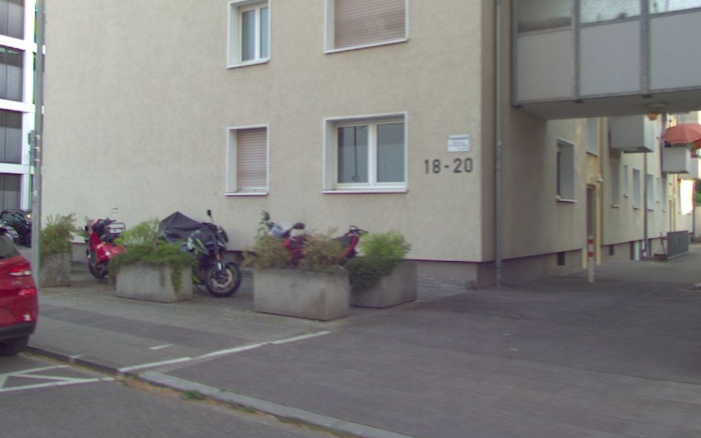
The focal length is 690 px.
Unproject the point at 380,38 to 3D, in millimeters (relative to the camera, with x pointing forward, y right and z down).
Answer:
(13371, 563, -3394)

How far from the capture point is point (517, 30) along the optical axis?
1345cm

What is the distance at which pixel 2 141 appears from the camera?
35638 millimetres

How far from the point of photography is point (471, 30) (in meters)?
12.2

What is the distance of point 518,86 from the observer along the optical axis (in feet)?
44.0

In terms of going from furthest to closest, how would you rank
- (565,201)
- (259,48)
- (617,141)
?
1. (617,141)
2. (565,201)
3. (259,48)

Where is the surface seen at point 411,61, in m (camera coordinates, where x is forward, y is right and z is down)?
(12.74, 1.10, -2.81)

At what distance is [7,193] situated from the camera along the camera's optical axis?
3595 cm

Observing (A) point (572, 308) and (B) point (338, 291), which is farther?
(A) point (572, 308)

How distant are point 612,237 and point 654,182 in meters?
9.85

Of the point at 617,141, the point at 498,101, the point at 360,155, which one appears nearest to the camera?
the point at 498,101

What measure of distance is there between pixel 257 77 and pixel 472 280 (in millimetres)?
6101

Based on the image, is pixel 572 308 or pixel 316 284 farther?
pixel 572 308

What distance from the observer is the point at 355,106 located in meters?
13.3

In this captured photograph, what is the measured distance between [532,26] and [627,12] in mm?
1634

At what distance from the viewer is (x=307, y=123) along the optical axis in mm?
13820

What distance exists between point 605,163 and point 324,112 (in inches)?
439

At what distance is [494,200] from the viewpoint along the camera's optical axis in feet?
41.4

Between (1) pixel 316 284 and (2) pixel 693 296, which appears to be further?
(2) pixel 693 296

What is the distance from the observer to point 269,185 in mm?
14265

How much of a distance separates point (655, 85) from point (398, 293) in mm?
6024

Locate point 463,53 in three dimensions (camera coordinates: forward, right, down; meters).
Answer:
(12.26, 1.95, -2.82)

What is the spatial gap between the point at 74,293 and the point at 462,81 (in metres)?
7.51
